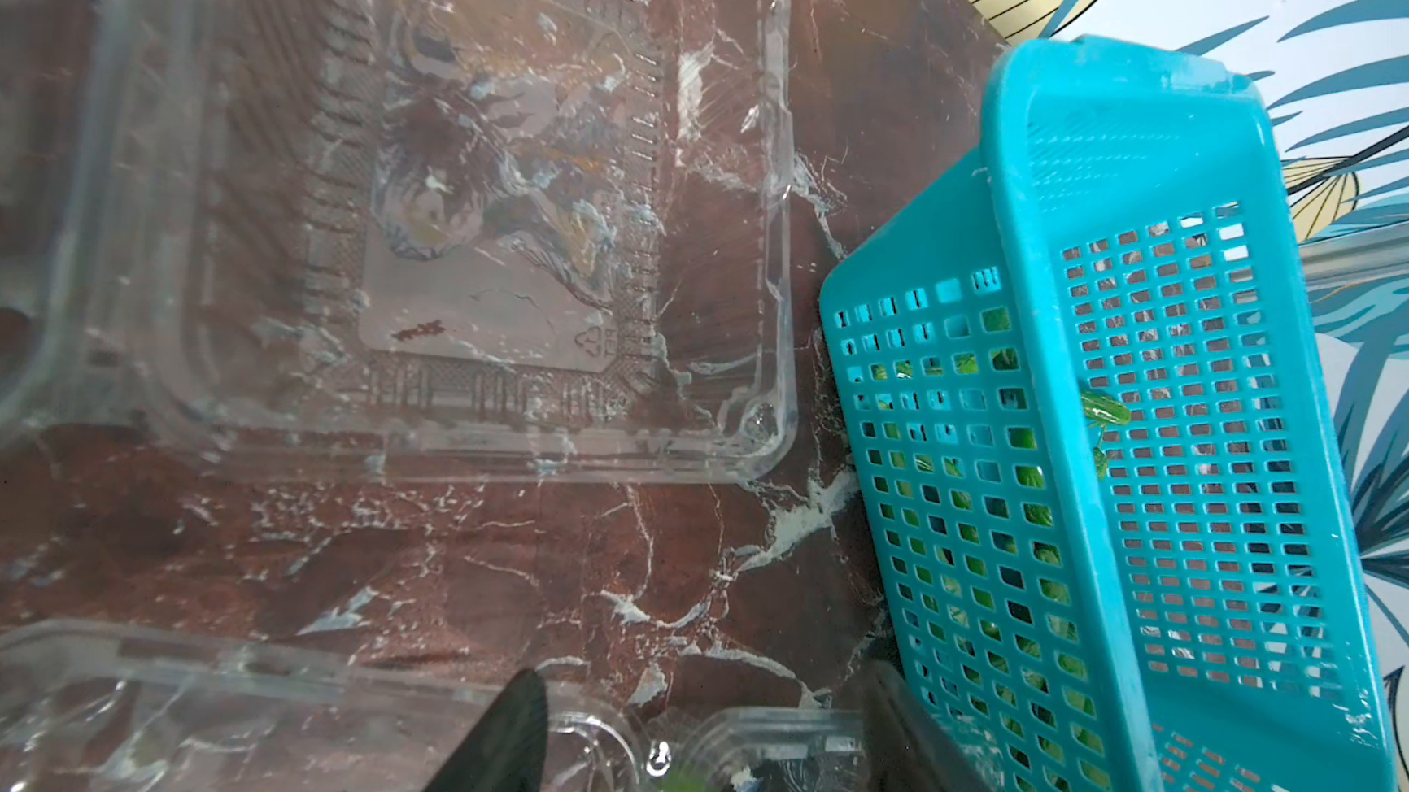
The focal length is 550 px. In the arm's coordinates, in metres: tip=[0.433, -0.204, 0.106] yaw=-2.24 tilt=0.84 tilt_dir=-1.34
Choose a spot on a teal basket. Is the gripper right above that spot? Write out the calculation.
Teal basket: at (1064, 589)
Going straight down, the gripper lands at: (539, 596)
Error right in the picture: about 0.117 m
Error up in the picture: about 0.003 m
Picture right, in the arm's axes = (cos(yaw), sin(yaw)) = (cos(-2.24), sin(-2.24)) = (-0.620, -0.784)
Picture up, in the arm's axes = (-sin(yaw), cos(yaw)) = (0.784, -0.620)
Move = error right * picture right + error up * picture up = 0.117 * (-0.620, -0.784) + 0.003 * (0.784, -0.620) = (-0.070, -0.094) m
Target = tip + move = (0.433, -0.204) + (-0.070, -0.094) = (0.363, -0.298) m
Distance to move = sqrt((-0.070)^2 + (-0.094)^2) = 0.117 m
Lined up (within 0.02 m)? 0.117 >= 0.02, so no
